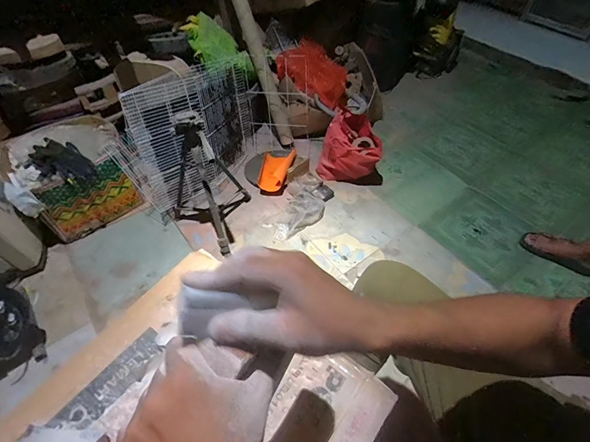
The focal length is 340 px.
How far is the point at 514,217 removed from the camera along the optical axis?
1397mm

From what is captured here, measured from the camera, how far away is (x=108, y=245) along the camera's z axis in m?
1.393

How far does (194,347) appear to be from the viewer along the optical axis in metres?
0.266

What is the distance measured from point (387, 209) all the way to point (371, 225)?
11.0 centimetres

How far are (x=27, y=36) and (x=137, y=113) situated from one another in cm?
56.9

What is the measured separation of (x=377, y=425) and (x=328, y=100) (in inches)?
52.78

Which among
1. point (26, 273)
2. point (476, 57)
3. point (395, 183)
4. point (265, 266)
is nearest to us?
point (265, 266)

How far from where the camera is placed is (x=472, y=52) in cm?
217.6

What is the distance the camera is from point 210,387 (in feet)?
0.810

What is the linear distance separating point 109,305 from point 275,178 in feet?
2.624

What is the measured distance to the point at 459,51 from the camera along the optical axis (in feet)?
7.076

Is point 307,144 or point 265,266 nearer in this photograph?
point 265,266

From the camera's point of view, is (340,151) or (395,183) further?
(395,183)

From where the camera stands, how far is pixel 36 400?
643mm

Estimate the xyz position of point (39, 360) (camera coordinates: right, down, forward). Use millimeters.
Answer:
(-791, 434, 1086)

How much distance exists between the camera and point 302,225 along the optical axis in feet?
4.592

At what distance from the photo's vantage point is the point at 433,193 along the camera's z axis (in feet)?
4.903

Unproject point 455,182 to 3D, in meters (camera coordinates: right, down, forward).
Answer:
(0.747, -0.179, 1.551)

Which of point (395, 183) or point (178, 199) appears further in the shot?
point (395, 183)

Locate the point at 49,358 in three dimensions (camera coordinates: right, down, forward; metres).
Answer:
(-0.770, 0.431, 1.094)

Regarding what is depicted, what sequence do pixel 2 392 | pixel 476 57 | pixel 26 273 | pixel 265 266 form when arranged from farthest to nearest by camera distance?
pixel 476 57
pixel 26 273
pixel 2 392
pixel 265 266

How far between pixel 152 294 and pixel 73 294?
2.206 ft

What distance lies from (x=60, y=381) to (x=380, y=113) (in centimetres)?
168.6
